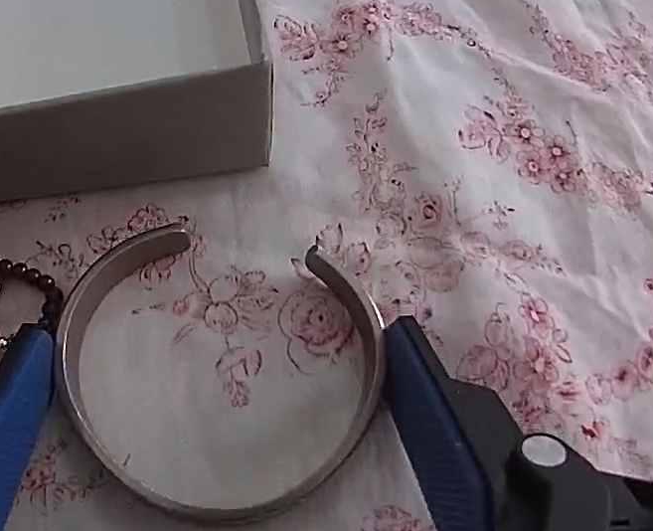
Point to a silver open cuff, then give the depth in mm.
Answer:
[222, 387], 123 mm

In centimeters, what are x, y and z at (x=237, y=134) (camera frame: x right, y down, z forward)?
(-2.0, -2.9, 13.4)

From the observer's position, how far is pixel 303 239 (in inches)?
5.55

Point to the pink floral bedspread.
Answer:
[570, 88]

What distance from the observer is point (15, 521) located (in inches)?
4.10

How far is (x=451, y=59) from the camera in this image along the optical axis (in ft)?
0.57

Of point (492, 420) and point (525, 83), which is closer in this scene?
point (492, 420)

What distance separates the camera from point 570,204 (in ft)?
0.50

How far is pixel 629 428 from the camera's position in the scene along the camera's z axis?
0.12m

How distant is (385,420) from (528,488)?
46 mm

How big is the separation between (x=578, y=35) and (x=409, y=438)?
0.491ft

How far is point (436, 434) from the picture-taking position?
96 mm

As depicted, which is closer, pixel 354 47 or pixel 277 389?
pixel 277 389

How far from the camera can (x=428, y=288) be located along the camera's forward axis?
0.14 meters

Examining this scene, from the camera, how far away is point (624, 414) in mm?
126

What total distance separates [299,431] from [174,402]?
2.6 centimetres

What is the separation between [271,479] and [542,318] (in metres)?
0.07

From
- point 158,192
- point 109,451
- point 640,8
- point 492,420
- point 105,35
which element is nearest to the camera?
point 492,420

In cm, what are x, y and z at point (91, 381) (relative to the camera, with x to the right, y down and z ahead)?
(-4.8, 2.5, 12.1)
